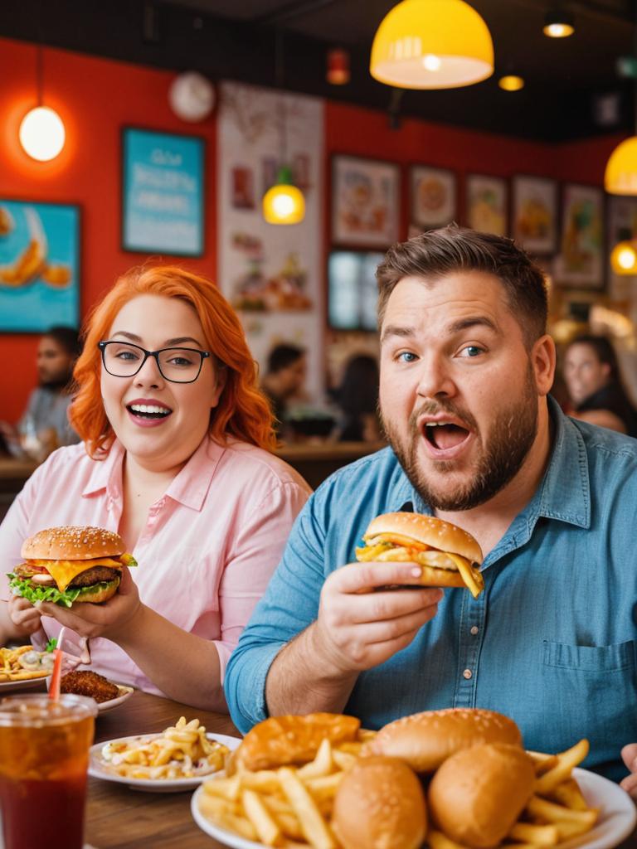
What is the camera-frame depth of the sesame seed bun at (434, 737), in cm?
120.6
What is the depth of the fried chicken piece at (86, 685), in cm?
183.5
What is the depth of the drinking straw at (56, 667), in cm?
137.8
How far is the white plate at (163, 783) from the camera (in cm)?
140.8
